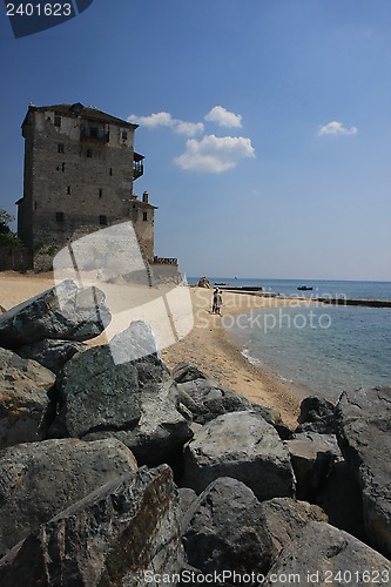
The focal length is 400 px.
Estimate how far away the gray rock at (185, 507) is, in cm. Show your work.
Endpoints: (181, 487), (182, 524)
True size ≈ 33.6 cm
Size in pixels = √((182 − 181)² + (524 − 487)²) = 37 px
Distance from the camera = focal length × true size / size in pixels = 400 × 33.6 / 37 = 363.2 cm
